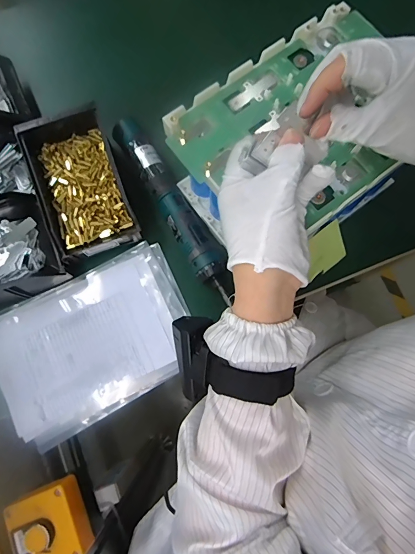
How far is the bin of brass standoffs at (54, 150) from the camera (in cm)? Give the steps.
Edge pixels: (54, 117), (103, 251)
Real size ~ 18.9 cm
Apparent size = sqrt((103 - 54)**2 + (251 - 117)**2) = 143 px
Focal length ~ 350 px
Distance from the camera = focal length * real size / apparent size = 350 * 18.9 / 143 = 46.3 cm
